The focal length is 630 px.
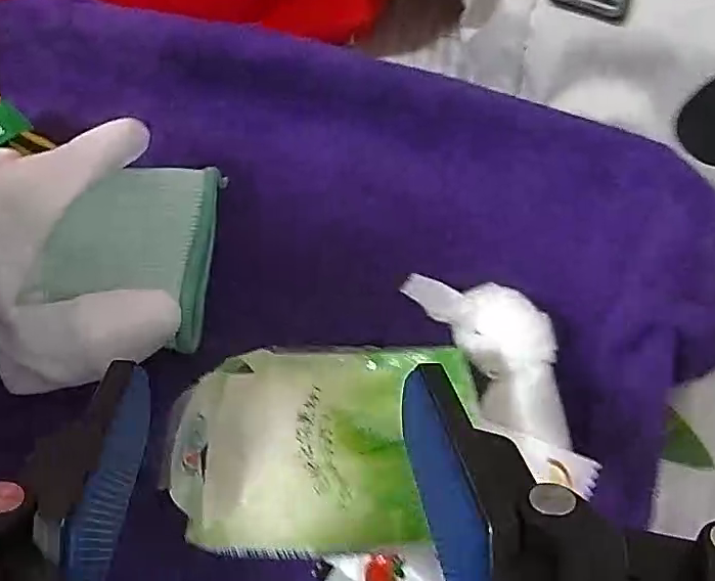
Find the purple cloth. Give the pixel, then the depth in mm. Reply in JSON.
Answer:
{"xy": [366, 176], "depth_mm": 238}

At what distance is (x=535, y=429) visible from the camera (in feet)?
0.587

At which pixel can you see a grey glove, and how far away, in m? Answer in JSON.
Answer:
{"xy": [49, 258], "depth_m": 0.183}

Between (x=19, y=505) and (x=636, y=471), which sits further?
(x=636, y=471)

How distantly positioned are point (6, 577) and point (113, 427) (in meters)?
0.033

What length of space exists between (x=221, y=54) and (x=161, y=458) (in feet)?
0.529

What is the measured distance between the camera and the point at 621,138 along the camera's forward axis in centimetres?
21.4

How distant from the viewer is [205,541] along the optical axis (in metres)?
0.158

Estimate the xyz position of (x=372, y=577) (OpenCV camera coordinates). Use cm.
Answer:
(0.6, 8.1, 16.6)

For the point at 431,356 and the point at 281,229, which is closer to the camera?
the point at 431,356

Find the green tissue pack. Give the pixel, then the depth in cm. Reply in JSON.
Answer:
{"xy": [315, 452], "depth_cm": 16.1}

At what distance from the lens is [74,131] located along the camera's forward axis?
253 mm

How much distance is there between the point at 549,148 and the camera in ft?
0.726

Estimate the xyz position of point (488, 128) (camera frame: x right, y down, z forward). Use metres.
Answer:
(0.050, -0.059, 0.227)

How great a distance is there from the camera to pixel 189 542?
176mm

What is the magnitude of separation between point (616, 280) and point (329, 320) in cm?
9.8

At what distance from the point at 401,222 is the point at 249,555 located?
126mm

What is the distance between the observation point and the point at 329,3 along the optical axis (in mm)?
251

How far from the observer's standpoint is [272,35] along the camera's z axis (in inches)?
9.38
